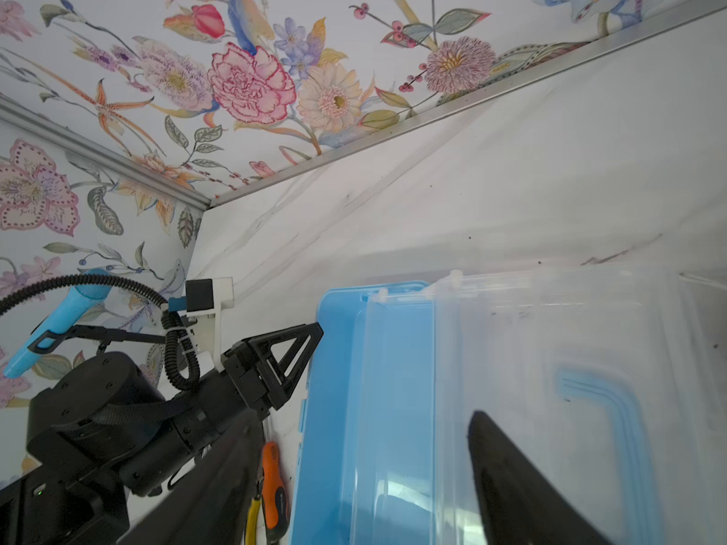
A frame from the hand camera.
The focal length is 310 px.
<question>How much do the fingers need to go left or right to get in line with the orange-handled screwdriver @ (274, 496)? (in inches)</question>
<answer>4.2 inches to the left</answer>
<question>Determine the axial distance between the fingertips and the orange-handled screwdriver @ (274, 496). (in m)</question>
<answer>0.157 metres</answer>
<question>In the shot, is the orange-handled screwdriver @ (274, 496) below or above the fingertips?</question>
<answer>below</answer>
